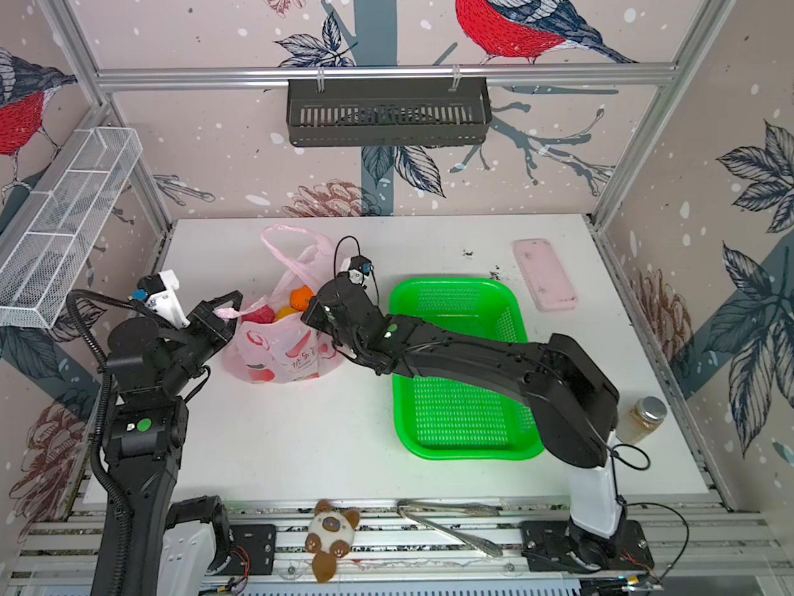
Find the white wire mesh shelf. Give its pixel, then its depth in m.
(49, 243), 0.779 m
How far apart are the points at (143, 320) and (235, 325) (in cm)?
15.3
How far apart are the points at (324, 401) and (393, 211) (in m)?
0.577
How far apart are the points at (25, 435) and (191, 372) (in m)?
0.405
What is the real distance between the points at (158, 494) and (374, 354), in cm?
30.8
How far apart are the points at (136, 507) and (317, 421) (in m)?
0.454
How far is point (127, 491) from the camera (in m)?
0.476
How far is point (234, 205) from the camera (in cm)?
125.9
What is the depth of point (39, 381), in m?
0.808
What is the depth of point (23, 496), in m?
0.762
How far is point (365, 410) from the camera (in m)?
0.903
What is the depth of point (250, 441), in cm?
89.0
